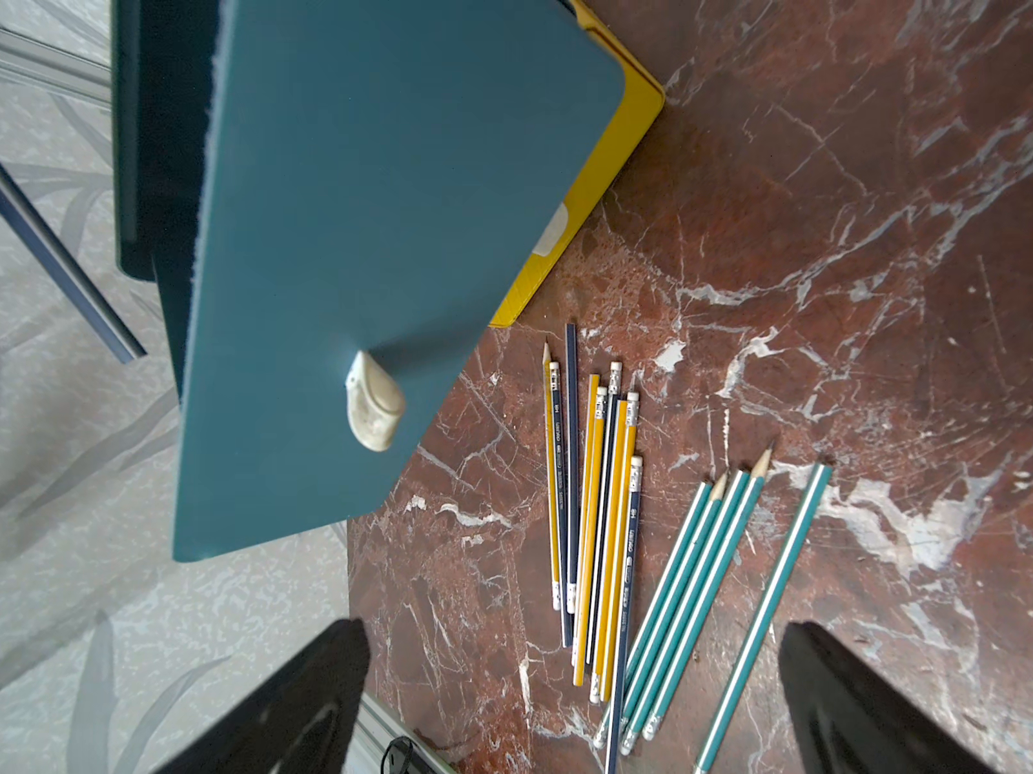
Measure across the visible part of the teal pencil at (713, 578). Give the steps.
Actual size ~ 18.0 cm
Edge pixels: (645, 738), (769, 449)
Size in pixels = sqrt((769 - 645)**2 + (738 - 449)**2) = 314 px
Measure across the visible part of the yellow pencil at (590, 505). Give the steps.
Actual size ~ 19.5 cm
Edge pixels: (580, 685), (598, 377)
Size in pixels = sqrt((598 - 580)**2 + (685 - 377)**2) = 309 px
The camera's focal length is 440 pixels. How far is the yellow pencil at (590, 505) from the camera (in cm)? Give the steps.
Depth = focal length * actual size / size in pixels = 440 * 19.5 / 309 = 27.8 cm
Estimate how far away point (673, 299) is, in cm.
25.5
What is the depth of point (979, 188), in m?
0.16
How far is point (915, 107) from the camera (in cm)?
17.8
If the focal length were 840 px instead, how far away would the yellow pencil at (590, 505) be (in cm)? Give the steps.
Depth = focal length * actual size / size in pixels = 840 * 19.5 / 309 = 53.0 cm
